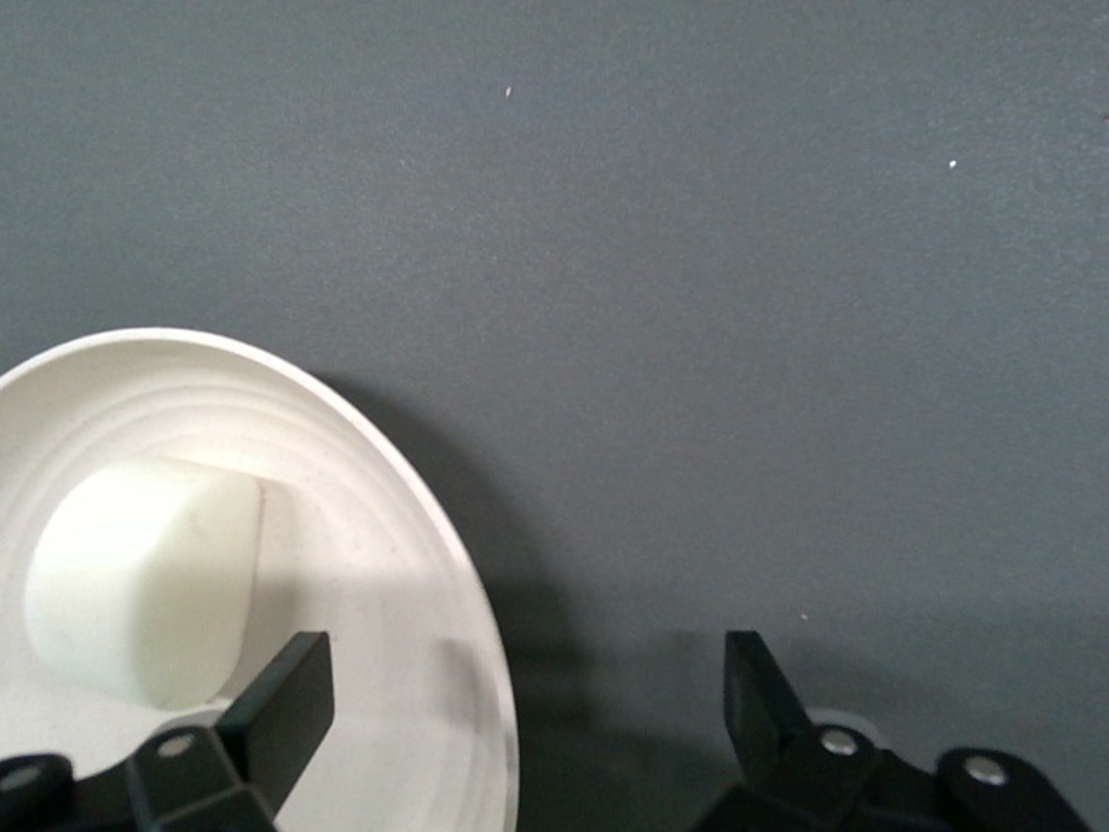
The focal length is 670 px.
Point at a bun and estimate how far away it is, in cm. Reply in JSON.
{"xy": [148, 581], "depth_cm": 14.7}
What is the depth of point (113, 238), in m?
0.201
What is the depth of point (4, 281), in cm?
21.0
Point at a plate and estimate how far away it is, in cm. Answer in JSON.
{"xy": [408, 477], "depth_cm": 15.3}
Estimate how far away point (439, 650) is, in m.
0.165
